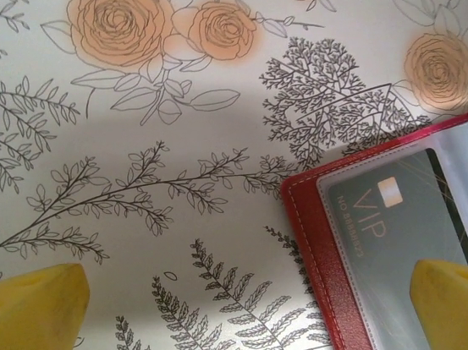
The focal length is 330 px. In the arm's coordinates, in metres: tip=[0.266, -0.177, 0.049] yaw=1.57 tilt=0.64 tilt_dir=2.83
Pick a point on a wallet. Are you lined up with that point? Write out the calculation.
Wallet: pixel (413, 198)
Spot straight below the gripper: (229, 258)
Gap right in the picture ~ 0.076 m
Gap up in the picture ~ 0.023 m
Picture right, in the arm's axes = (cos(yaw), sin(yaw)) = (cos(1.57), sin(1.57)) = (0.001, 1.000)
Picture up, in the arm's axes = (-sin(yaw), cos(yaw)) = (-1.000, 0.001)
Move = gap right * picture right + gap up * picture up = 0.076 * (0.001, 1.000) + 0.023 * (-1.000, 0.001) = (-0.023, 0.076) m
Target = tip + move = (0.266, -0.177) + (-0.023, 0.076) = (0.243, -0.101) m
Distance to move = sqrt((-0.023)**2 + 0.076**2) = 0.079 m
Lined up (within 0.02 m)? 0.079 >= 0.02, so no
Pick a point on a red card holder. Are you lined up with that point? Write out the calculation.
Red card holder: pixel (305, 210)
Spot straight below the gripper: (229, 258)
Gap right in the picture ~ 0.029 m
Gap up in the picture ~ 0.019 m
Picture right, in the arm's axes = (cos(yaw), sin(yaw)) = (cos(1.57), sin(1.57)) = (0.001, 1.000)
Picture up, in the arm's axes = (-sin(yaw), cos(yaw)) = (-1.000, 0.001)
Move = gap right * picture right + gap up * picture up = 0.029 * (0.001, 1.000) + 0.019 * (-1.000, 0.001) = (-0.019, 0.029) m
Target = tip + move = (0.266, -0.177) + (-0.019, 0.029) = (0.247, -0.148) m
Distance to move = sqrt((-0.019)**2 + 0.029**2) = 0.035 m
Lined up (within 0.02 m)? 0.035 >= 0.02, so no
